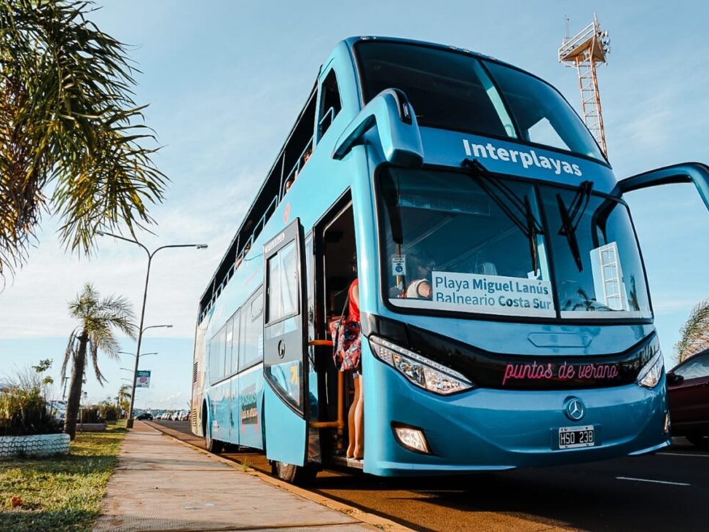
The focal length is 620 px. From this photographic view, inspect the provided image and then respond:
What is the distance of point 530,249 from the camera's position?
5091 millimetres

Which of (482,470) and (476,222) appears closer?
(482,470)

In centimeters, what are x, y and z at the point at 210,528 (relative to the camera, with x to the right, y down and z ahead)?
(-96, 175, 418)

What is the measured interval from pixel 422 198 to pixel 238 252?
7932 mm

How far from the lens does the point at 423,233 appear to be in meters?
4.99

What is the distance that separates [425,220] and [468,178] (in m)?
0.54

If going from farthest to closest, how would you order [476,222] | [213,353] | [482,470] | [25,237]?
[213,353], [25,237], [476,222], [482,470]

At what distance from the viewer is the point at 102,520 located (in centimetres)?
444

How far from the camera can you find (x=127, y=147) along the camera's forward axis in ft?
20.7

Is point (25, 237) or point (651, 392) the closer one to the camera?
point (651, 392)

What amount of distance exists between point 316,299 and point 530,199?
228cm

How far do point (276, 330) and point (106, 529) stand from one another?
3116 mm

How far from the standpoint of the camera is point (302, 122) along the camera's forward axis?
8.11m

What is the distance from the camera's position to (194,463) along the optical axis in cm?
988

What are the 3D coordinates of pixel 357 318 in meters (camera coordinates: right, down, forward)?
(0.03, 0.47, 5.58)

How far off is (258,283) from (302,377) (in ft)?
9.65

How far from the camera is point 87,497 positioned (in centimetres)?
544

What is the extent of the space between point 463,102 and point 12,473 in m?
6.63

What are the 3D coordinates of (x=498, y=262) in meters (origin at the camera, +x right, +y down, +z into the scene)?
(1.17, -0.03, 5.06)

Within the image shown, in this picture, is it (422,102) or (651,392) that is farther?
(422,102)

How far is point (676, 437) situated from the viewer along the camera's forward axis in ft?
46.5

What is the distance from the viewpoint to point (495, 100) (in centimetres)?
605

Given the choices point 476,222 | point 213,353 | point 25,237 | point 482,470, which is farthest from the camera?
point 213,353
